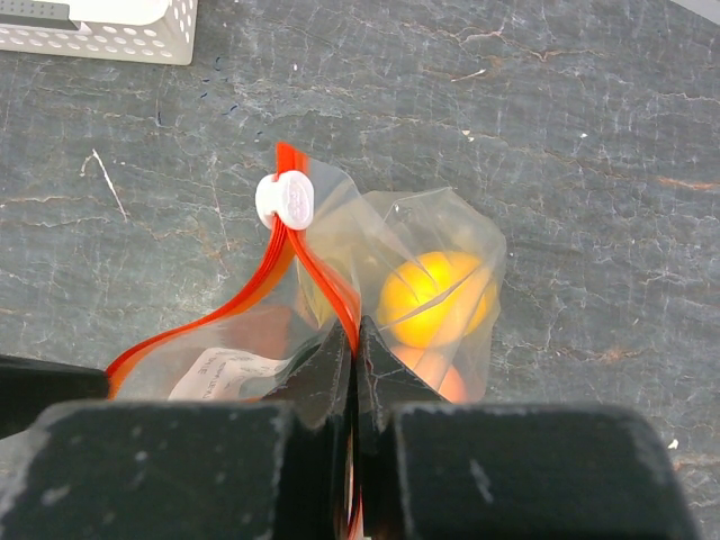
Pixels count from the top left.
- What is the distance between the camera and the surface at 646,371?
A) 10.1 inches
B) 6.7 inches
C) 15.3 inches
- C)
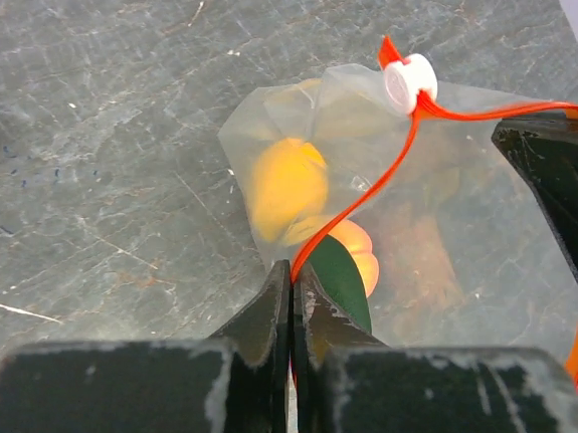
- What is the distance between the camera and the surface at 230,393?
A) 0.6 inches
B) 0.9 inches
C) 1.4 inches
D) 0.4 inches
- C)
